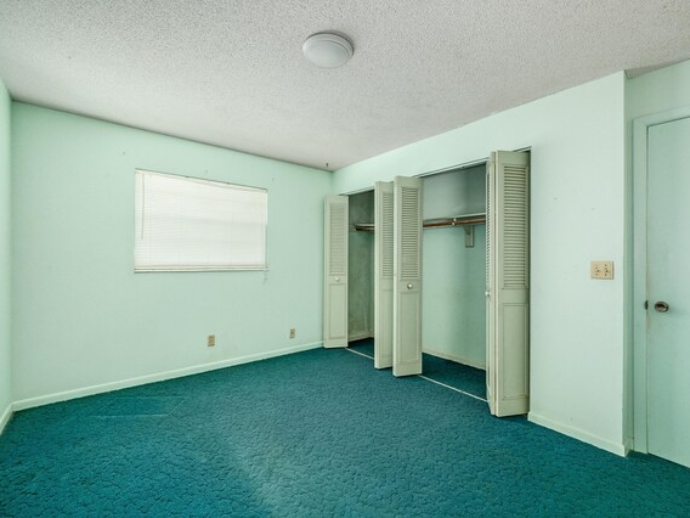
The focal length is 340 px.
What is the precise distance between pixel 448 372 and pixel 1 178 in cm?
420

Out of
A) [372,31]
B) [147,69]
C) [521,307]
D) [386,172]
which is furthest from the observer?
[386,172]

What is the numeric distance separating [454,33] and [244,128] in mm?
2116

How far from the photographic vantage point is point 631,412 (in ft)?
7.54

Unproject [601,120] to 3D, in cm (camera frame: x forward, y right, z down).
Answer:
(232, 174, -94)

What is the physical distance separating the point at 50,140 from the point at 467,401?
13.7 feet

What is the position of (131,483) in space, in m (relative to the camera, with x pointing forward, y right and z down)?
(1.93, -1.19, 1.25)

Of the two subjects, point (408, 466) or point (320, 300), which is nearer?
point (408, 466)

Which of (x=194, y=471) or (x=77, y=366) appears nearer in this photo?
(x=194, y=471)

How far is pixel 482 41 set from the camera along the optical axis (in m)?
1.97

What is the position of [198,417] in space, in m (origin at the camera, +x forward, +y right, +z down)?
(2.71, -1.14, 1.24)

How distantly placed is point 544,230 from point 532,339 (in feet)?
2.80

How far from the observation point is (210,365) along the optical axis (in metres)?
3.77

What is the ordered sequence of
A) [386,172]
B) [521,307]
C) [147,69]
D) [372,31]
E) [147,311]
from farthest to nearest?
[386,172]
[147,311]
[521,307]
[147,69]
[372,31]

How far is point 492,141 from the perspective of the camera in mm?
2978

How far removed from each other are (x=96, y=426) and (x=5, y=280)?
128cm

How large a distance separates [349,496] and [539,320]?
1.86 meters

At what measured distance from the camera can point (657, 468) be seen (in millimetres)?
2073

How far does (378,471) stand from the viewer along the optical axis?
2039 millimetres

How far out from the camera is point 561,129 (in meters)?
2.52

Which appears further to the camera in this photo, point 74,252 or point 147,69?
point 74,252

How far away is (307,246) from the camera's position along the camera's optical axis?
462 cm

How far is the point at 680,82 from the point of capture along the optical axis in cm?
214
